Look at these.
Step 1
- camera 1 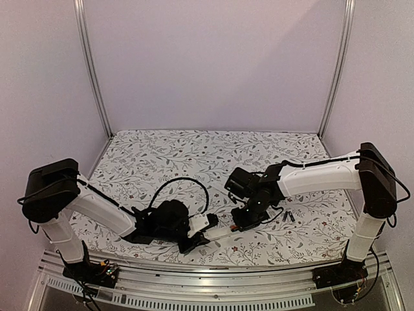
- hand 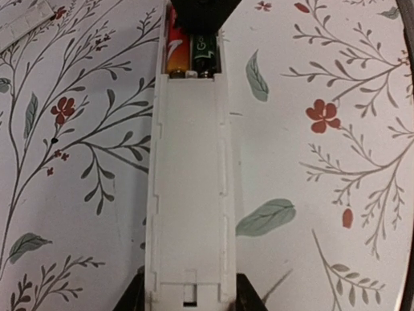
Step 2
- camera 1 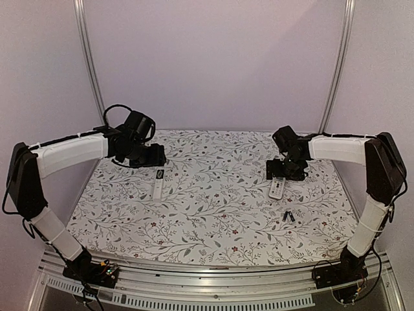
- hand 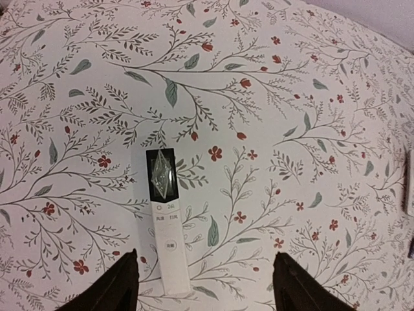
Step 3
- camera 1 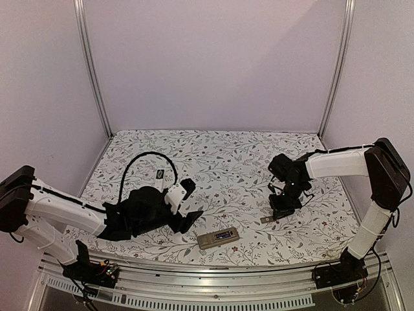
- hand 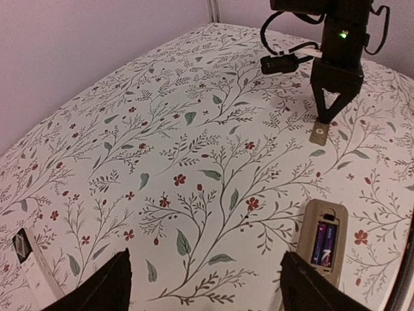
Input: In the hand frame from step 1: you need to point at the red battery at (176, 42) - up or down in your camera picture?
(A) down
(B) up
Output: B
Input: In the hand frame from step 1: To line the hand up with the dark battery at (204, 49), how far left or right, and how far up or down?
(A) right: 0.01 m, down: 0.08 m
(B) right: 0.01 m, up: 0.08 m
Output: B
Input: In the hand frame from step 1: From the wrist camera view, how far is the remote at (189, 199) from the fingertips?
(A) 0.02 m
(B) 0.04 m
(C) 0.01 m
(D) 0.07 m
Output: B
